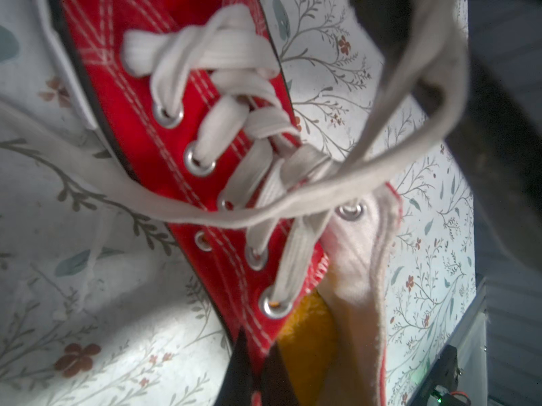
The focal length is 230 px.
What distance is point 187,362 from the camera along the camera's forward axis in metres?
0.118

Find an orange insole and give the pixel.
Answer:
(309,337)

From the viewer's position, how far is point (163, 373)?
0.110 m

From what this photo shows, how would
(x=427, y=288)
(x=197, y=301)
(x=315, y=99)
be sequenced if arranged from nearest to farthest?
1. (x=197, y=301)
2. (x=315, y=99)
3. (x=427, y=288)

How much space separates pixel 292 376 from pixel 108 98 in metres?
0.121

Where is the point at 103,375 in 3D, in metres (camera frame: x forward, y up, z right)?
(0.094, -0.071, -0.074)

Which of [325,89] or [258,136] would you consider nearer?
[258,136]

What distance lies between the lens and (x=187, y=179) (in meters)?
0.077

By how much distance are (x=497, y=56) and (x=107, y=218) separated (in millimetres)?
604

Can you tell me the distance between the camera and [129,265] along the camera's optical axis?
0.100 metres

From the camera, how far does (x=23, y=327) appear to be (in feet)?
0.256

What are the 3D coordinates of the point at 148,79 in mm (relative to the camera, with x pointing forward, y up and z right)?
(75, 40, -42)

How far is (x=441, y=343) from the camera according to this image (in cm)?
35.5

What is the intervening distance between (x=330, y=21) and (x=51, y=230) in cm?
21.7

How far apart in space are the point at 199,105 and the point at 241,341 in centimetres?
7.8

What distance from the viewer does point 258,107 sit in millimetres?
82

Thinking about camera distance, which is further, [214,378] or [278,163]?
[214,378]

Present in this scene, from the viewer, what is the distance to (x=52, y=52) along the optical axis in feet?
0.263
